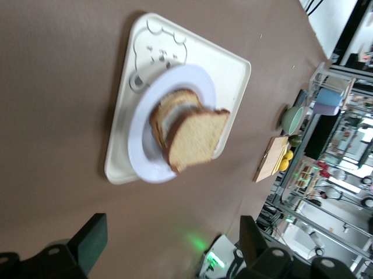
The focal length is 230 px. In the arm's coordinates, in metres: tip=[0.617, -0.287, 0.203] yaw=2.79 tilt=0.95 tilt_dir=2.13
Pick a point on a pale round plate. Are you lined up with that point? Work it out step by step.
Pale round plate: at (140, 151)
Going straight down, the gripper lands at: (56, 130)
Error right in the image: about 0.100 m
Error up in the image: about -0.080 m
Image right, in the arm's axes = (cos(yaw), sin(yaw)) = (cos(2.79), sin(2.79)) = (-0.939, 0.344)
Image up, in the arm's axes = (-sin(yaw), cos(yaw)) = (-0.344, -0.939)
Move = error right * image right + error up * image up = 0.100 * (-0.939, 0.344) + (-0.080) * (-0.344, -0.939) = (-0.066, 0.110) m
Goal = tip + move = (0.617, -0.287) + (-0.066, 0.110) = (0.551, -0.177) m
Length of the move = sqrt((-0.066)^2 + 0.110^2) = 0.128 m
Lined up (within 0.02 m)? 0.128 >= 0.02, so no
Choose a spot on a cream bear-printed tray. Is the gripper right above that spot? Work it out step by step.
Cream bear-printed tray: at (233, 64)
Going straight down, the gripper lands at: (56, 130)
Error right in the image: about 0.394 m
Error up in the image: about -0.009 m (as if seen from straight overhead; perspective puts the point's pixel above the landing spot)
Image right, in the arm's axes = (cos(yaw), sin(yaw)) = (cos(2.79), sin(2.79)) = (-0.939, 0.344)
Image up, in the arm's axes = (-sin(yaw), cos(yaw)) = (-0.344, -0.939)
Move = error right * image right + error up * image up = 0.394 * (-0.939, 0.344) + (-0.009) * (-0.344, -0.939) = (-0.367, 0.144) m
Goal = tip + move = (0.617, -0.287) + (-0.367, 0.144) = (0.250, -0.143) m
Length of the move = sqrt((-0.367)^2 + 0.144^2) = 0.394 m
Lined up (within 0.02 m)? 0.394 >= 0.02, so no
